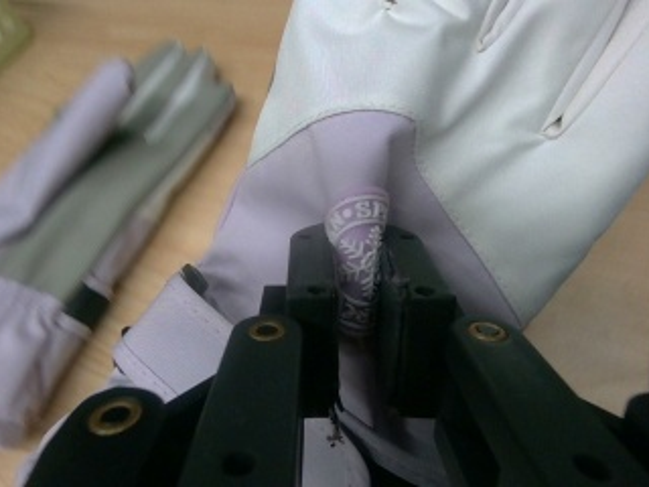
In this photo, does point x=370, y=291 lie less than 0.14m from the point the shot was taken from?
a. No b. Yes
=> b. Yes
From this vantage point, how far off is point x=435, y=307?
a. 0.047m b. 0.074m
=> b. 0.074m
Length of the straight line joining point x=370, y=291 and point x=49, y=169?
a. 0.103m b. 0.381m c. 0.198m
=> c. 0.198m
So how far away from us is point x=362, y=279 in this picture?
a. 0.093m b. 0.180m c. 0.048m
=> a. 0.093m
